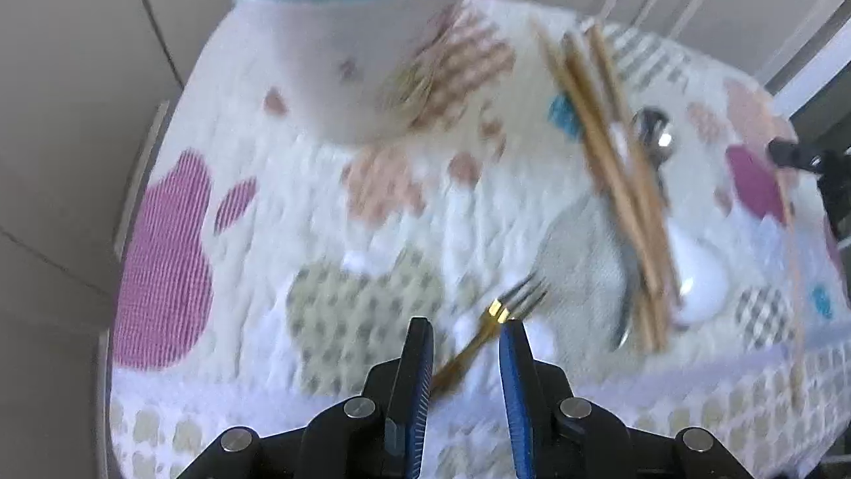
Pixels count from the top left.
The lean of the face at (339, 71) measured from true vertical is 7°.
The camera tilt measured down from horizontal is 67°.
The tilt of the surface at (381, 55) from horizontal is 85°.
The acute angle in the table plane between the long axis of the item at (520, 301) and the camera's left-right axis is 42°.
